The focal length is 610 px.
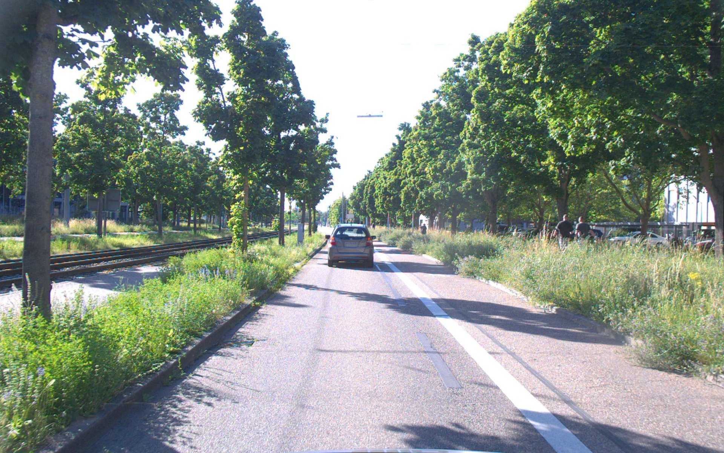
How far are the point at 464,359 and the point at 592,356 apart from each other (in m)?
1.60

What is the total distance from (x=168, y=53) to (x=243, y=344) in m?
4.35

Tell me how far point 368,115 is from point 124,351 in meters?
33.5

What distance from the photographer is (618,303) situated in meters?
9.49

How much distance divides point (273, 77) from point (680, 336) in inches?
486

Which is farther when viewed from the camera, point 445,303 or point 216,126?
point 216,126

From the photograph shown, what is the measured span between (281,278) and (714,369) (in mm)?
11049

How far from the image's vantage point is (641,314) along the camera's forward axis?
6.90m

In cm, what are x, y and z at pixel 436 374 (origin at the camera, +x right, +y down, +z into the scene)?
(72, 151, 637)

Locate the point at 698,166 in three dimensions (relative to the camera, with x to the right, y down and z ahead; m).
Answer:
(10.44, -1.71, 19.25)

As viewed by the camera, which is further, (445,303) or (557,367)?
(445,303)

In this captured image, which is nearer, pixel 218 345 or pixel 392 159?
pixel 218 345

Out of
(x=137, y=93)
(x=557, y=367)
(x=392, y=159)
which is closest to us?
(x=557, y=367)

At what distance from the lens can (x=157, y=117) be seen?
4556 centimetres

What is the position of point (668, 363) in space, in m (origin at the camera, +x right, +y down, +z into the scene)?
(3.34, 1.49, 6.76)

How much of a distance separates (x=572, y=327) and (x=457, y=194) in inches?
1690

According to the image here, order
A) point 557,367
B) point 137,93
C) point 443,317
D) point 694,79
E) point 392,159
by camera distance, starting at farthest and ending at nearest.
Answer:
point 392,159
point 694,79
point 443,317
point 137,93
point 557,367

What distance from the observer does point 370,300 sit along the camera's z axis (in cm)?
1245

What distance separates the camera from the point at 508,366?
22.1ft

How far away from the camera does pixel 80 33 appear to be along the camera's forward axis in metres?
6.05

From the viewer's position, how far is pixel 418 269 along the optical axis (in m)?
20.9

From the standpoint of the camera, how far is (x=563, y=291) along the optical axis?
10953mm

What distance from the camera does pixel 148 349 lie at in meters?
6.10
